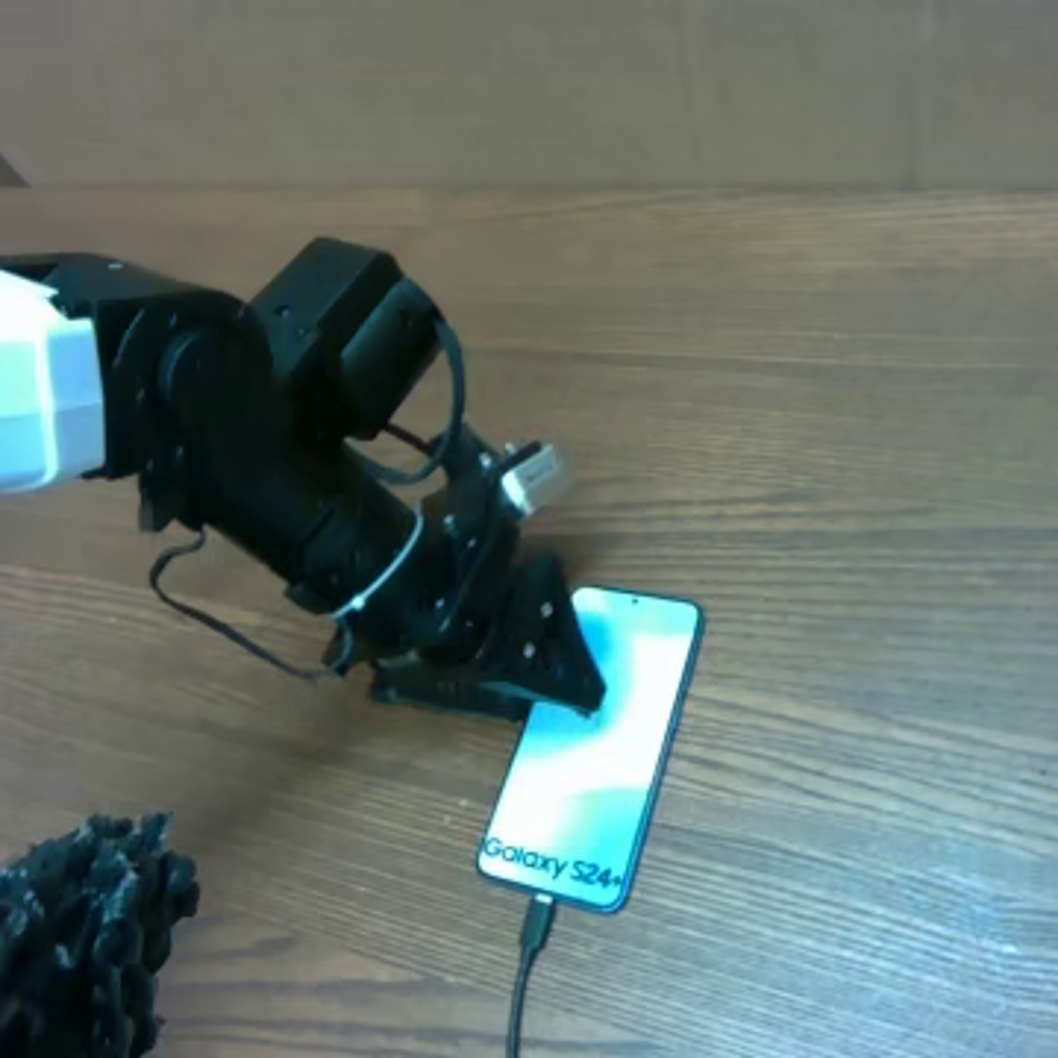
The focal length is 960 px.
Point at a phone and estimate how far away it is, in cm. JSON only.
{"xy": [571, 818], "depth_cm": 45.0}
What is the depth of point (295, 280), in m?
0.38
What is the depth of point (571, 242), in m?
0.69
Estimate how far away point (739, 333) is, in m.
0.61
